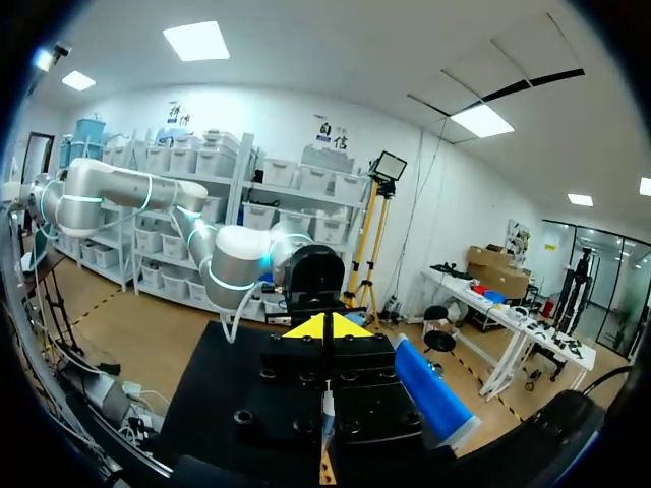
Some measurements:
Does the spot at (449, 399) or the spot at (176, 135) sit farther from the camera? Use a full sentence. As for the spot at (449, 399) and the spot at (176, 135), the farther away is the spot at (176, 135).
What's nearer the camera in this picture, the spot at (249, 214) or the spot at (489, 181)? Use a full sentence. Comparing how far the spot at (249, 214) and the spot at (489, 181) are from the camera, the nearer is the spot at (249, 214).
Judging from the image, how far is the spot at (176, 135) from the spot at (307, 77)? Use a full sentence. Between the spot at (176, 135) and the spot at (307, 77), the distance is 5.5 feet.
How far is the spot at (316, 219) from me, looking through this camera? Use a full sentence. The depth of the spot at (316, 219) is 6.0 feet.
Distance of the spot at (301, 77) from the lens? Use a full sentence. The camera depth at the spot at (301, 77) is 6.0 feet.
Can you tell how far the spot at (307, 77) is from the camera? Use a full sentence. The camera is separated from the spot at (307, 77) by 6.0 feet.
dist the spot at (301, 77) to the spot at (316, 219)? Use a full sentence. The spot at (301, 77) and the spot at (316, 219) are 5.2 feet apart.
